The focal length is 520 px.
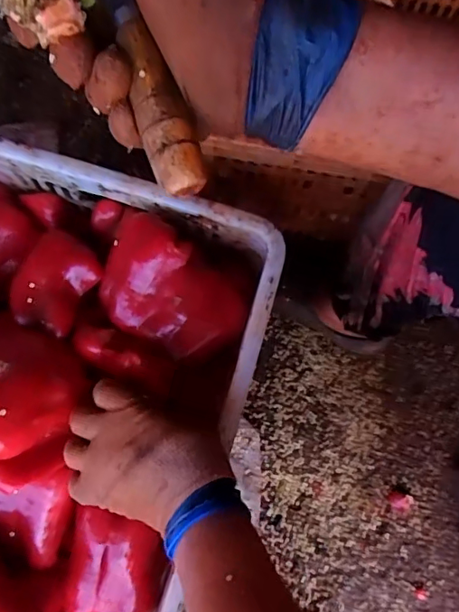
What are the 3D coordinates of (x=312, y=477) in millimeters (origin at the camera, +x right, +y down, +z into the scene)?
(114, 239, 717)

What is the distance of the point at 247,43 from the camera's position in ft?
0.770

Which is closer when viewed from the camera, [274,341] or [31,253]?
[31,253]

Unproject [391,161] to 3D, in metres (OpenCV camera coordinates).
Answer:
(0.080, -0.071, 0.265)

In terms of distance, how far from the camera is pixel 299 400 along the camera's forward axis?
0.738 metres

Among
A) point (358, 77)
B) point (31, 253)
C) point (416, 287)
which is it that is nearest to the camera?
point (358, 77)

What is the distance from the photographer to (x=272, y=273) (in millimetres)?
483

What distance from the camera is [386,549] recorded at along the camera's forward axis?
0.700 metres

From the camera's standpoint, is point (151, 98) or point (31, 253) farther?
point (31, 253)

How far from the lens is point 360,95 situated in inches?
9.64

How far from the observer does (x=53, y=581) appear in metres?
0.469

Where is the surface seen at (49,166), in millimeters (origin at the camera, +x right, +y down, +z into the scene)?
(-171, -131, 495)

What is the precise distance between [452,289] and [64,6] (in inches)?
12.07

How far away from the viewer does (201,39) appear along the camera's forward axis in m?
0.236

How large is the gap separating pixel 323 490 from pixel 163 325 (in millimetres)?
384

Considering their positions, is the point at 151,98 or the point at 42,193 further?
the point at 42,193

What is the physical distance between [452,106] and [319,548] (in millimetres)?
615

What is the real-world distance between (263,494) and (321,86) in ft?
1.921

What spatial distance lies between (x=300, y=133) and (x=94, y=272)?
0.306m

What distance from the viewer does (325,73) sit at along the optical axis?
24.1 cm

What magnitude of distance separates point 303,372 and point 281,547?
0.785 feet

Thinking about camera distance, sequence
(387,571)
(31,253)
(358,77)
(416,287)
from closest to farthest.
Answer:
(358,77) → (416,287) → (31,253) → (387,571)

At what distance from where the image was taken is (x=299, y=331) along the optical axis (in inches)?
29.57
